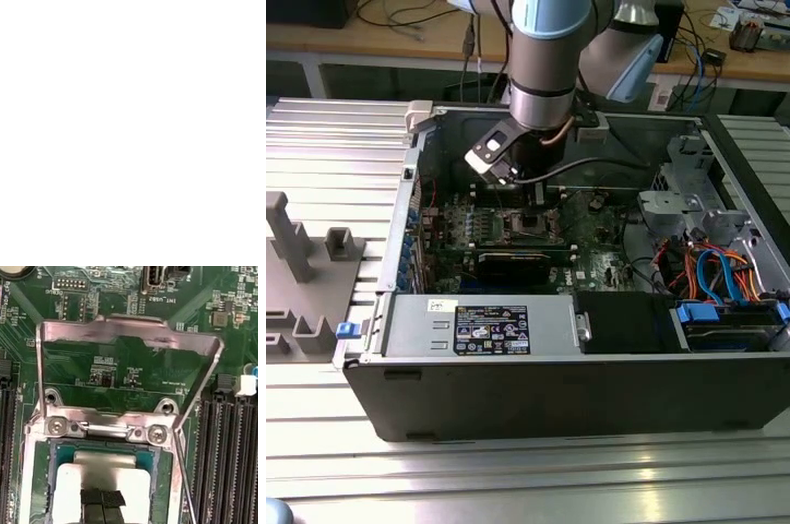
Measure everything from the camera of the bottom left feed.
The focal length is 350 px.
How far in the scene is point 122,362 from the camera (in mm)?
168

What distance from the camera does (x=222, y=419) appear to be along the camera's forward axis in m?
0.173

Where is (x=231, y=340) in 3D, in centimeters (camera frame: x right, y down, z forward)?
(4.9, -2.6, 17.4)

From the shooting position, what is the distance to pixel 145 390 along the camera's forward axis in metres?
0.170

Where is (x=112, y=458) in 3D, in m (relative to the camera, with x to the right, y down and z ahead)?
(-0.008, 0.029, 0.165)

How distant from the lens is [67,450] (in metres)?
0.162

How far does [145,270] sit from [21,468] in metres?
0.109

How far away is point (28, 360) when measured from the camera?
162 mm

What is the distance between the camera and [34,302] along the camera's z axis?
15.9 cm

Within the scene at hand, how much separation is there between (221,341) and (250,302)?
71 mm

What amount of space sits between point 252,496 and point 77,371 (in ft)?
0.334

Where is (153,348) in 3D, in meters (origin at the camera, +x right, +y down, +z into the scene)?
(0.011, -0.022, 0.165)

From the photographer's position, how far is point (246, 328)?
6.88 inches

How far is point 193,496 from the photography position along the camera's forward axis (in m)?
0.176

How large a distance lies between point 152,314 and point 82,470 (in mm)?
80

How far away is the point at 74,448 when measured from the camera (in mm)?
163

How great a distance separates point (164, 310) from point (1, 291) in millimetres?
78

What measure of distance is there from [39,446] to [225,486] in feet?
0.296
